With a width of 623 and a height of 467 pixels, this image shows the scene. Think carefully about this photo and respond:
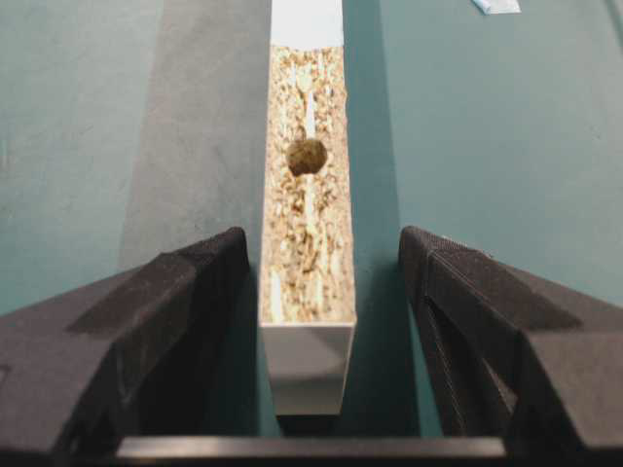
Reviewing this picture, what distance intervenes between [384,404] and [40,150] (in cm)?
11.2

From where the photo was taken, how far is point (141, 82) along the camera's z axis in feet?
0.572

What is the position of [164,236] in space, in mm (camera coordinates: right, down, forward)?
(-37, 2, 168)

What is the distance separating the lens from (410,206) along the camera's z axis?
6.88 inches

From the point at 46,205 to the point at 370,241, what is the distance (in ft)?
0.280

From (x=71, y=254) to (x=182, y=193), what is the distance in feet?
0.110

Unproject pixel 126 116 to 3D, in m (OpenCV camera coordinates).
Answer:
(-0.048, -0.031, 0.169)

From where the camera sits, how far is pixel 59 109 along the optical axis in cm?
17.0

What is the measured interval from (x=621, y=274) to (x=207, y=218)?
0.107m

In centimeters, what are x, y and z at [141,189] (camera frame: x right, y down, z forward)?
(-4.1, -1.0, 15.8)

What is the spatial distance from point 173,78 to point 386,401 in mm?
106

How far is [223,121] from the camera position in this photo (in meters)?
0.168

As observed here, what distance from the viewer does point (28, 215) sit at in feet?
0.505

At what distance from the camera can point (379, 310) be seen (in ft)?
0.488

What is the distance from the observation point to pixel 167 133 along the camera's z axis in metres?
0.166

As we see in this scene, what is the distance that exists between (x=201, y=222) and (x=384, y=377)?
64 millimetres

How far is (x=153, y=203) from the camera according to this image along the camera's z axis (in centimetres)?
15.6

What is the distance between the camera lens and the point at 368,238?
0.171 m
